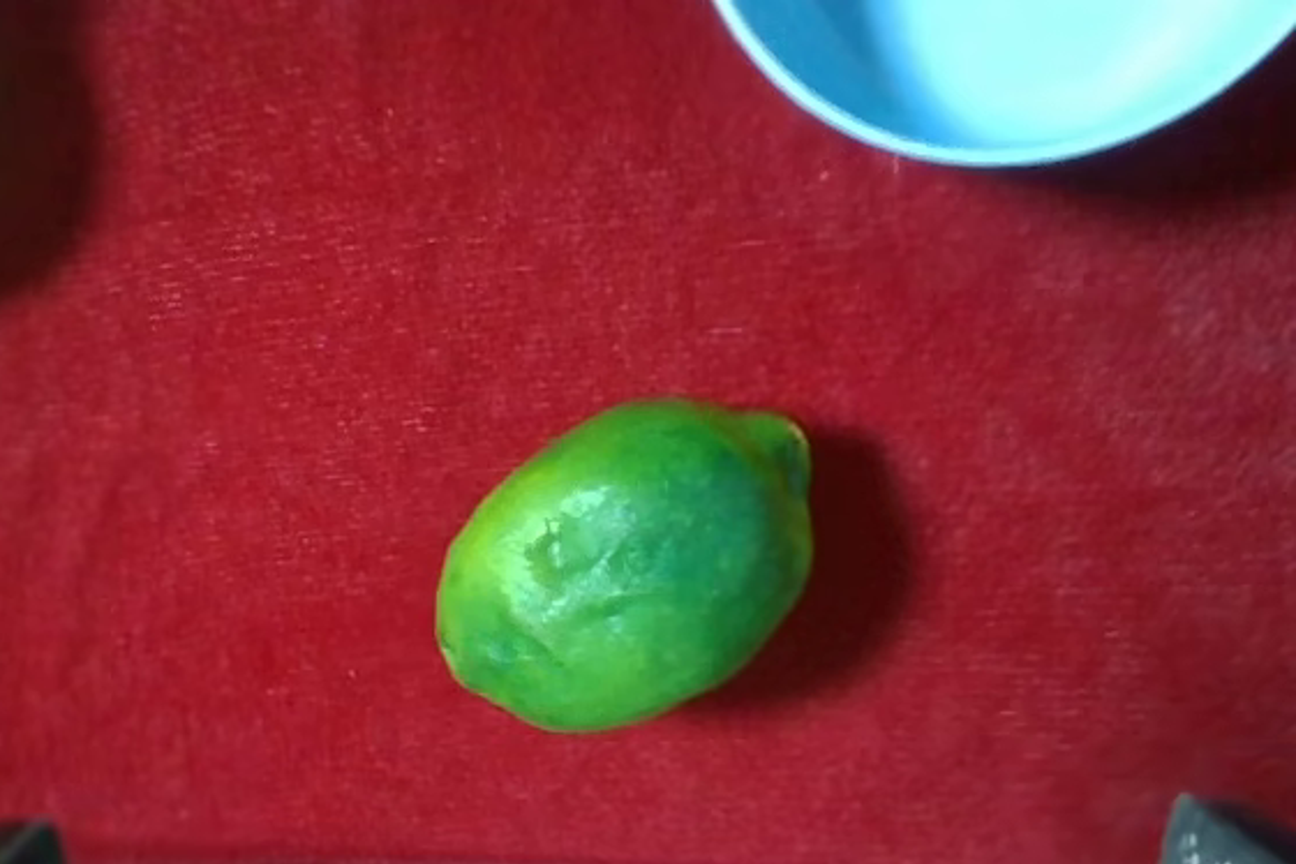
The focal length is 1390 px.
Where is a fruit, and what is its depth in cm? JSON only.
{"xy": [627, 571], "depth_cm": 26.5}
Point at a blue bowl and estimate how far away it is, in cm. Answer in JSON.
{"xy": [959, 82], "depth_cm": 28.7}
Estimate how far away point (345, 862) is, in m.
0.364
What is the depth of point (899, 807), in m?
0.323
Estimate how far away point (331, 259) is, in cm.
33.5
